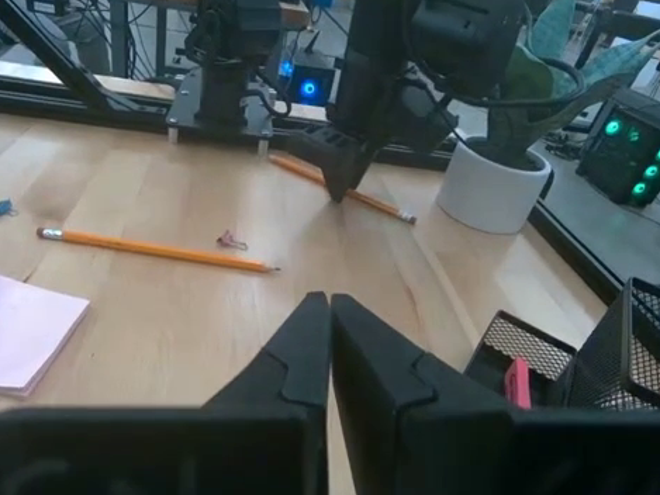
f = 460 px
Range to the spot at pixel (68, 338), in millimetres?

The spot at pixel (68, 338) sits about 266 millimeters away.

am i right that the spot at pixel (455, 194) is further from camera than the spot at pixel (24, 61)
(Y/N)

N

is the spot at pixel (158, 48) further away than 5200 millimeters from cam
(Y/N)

N

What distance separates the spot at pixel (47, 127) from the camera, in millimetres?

The camera is 483 millimeters from the spot at pixel (47, 127).

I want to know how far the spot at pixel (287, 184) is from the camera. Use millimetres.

The depth is 493 millimeters.

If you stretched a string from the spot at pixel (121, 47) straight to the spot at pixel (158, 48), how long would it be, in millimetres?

Looks like 964 millimeters.

